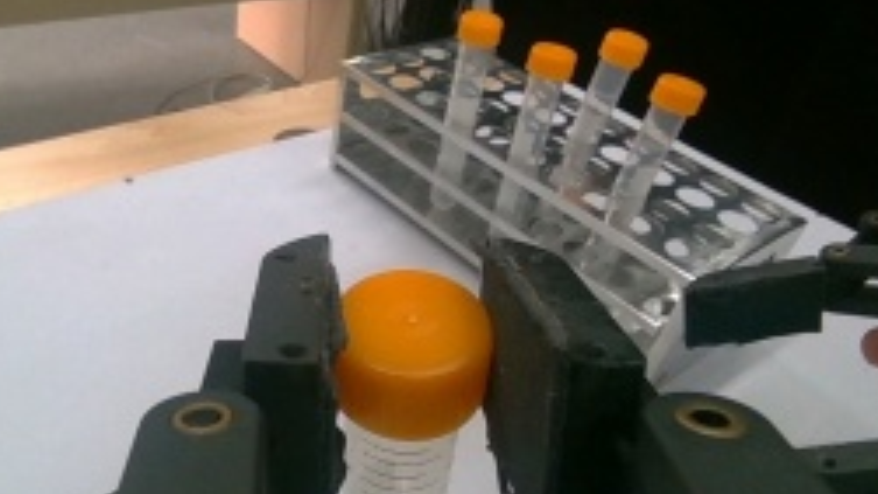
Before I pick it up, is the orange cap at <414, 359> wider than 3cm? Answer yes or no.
No
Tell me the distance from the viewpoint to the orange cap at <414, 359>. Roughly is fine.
9cm
